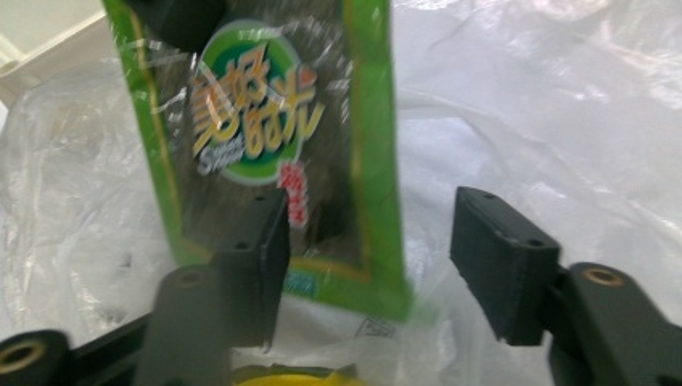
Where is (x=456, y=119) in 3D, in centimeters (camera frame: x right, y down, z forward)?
(7.2, -4.5, 21.7)

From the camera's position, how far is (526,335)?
0.08 metres

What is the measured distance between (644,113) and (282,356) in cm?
22.8

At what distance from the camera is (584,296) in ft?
0.22

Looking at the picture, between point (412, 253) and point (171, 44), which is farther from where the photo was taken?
point (412, 253)

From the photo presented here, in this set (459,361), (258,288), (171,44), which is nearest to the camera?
(258,288)

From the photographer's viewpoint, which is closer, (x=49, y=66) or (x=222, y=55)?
(x=222, y=55)

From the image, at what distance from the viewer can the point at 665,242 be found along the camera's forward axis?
0.501ft

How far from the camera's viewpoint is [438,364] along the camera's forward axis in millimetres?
143

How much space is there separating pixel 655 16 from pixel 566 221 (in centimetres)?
17.7

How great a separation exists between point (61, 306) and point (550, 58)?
0.34 m

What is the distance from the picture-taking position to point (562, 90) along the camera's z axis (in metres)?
0.21

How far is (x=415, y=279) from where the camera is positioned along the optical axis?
0.539 ft

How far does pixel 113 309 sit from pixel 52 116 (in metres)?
0.16

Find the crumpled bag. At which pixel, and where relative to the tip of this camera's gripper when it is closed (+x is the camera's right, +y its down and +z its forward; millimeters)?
[546, 103], offset (116, -60, 98)

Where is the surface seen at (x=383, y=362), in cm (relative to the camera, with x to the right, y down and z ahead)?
(1.8, 7.2, 14.7)

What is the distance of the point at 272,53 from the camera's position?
0.12m

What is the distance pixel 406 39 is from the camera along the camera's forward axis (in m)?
0.28
